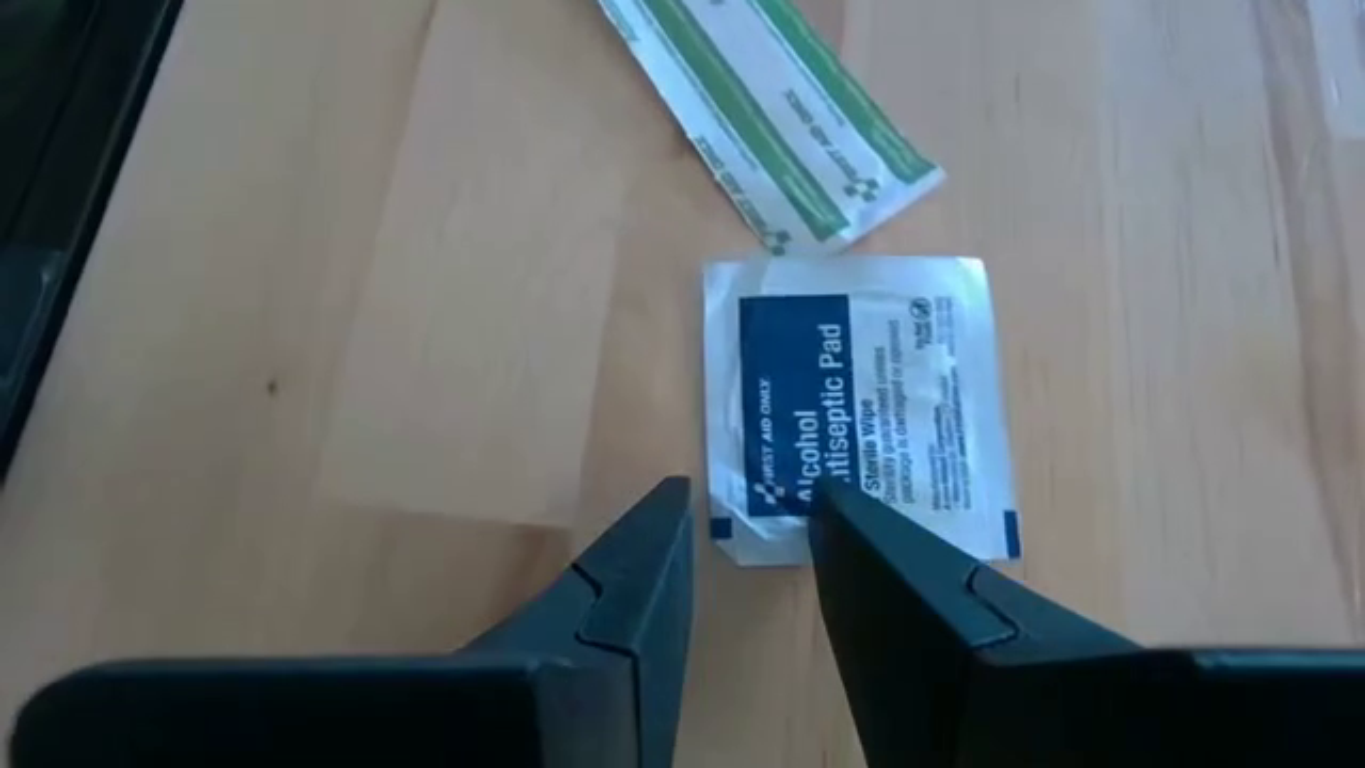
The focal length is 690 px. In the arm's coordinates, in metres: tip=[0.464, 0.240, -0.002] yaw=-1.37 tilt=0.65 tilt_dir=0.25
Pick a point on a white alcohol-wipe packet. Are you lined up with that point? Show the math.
White alcohol-wipe packet: pixel (866, 406)
Where the gripper would land if lowered straight down: (757, 503)
Gap right in the picture ≈ 0.017 m
Gap up in the picture ≈ 0.015 m
Picture right, in the arm's axes = (cos(yaw), sin(yaw)) = (cos(-1.37), sin(-1.37)) = (0.199, -0.980)
Picture up, in the arm's axes = (-sin(yaw), cos(yaw)) = (0.980, 0.199)
Move = gap right × picture right + gap up × picture up = 0.017 × (0.199, -0.980) + 0.015 × (0.980, 0.199) = (0.018, -0.014) m
Goal = tip + move = (0.464, 0.240) + (0.018, -0.014) = (0.482, 0.226) m
Distance to move = √(0.018² + (-0.014)²) = 0.023 m
Lined up (within 0.02 m)? 0.023 ≥ 0.02, so no
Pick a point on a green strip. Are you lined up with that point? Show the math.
Green strip: pixel (771, 107)
Where the gripper would land if lowered straight down: (757, 503)
Gap right in the picture ≈ 0.004 m
Gap up in the picture ≈ 0.071 m
Picture right, in the arm's axes = (cos(yaw), sin(yaw)) = (cos(-1.37), sin(-1.37)) = (0.199, -0.980)
Picture up, in the arm's axes = (-sin(yaw), cos(yaw)) = (0.980, 0.199)
Move = gap right × picture right + gap up × picture up = 0.004 × (0.199, -0.980) + 0.071 × (0.980, 0.199) = (0.070, 0.010) m
Goal = tip + move = (0.464, 0.240) + (0.070, 0.010) = (0.534, 0.250) m
Distance to move = √(0.070² + 0.010²) = 0.071 m
Lined up (within 0.02 m)? 0.071 ≥ 0.02, so no
